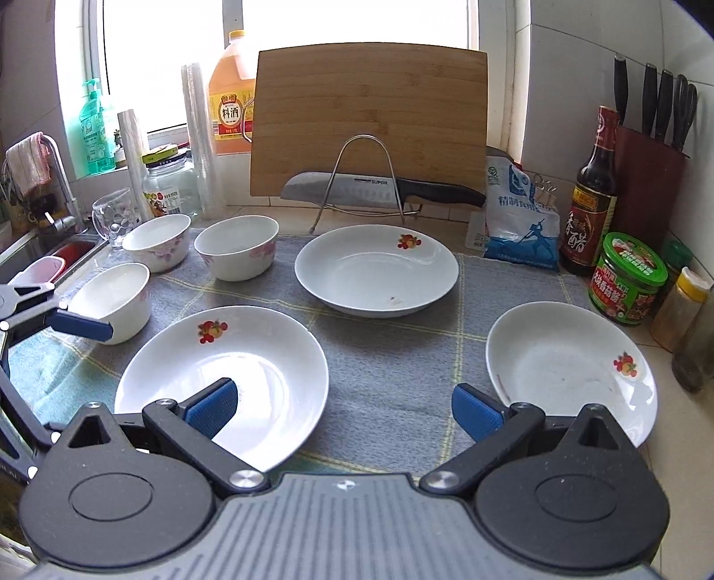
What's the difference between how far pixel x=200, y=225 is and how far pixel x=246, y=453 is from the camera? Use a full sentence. Pixel x=200, y=225 is more remote from the camera than pixel x=246, y=453 by 13.3 inches.
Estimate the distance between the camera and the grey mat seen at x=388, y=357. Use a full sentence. From the viewpoint of this photo, the grey mat seen at x=388, y=357 is 11.7 inches away.
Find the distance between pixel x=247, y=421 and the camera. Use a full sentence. Seen from the camera, pixel x=247, y=421 lies at a depth of 9.5 inches.
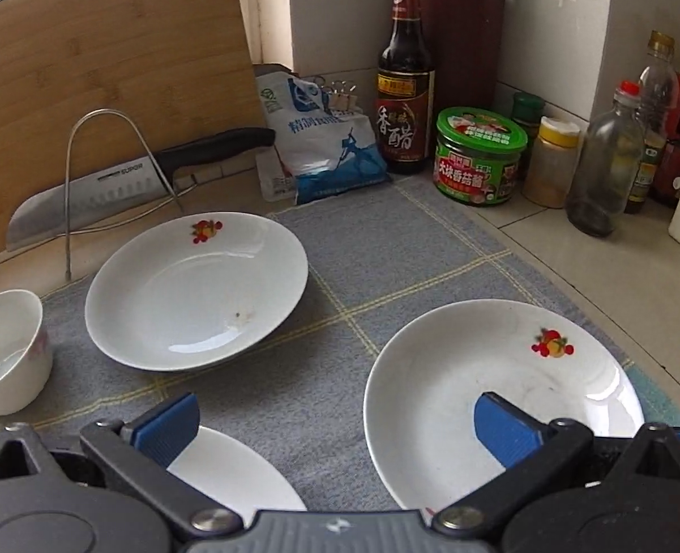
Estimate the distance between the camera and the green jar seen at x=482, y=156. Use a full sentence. From the viewpoint of this photo, the green jar seen at x=482, y=156 is 16.0 inches away.
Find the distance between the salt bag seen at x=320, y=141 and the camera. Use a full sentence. Seen from the camera, the salt bag seen at x=320, y=141 lies at a depth of 17.3 inches.
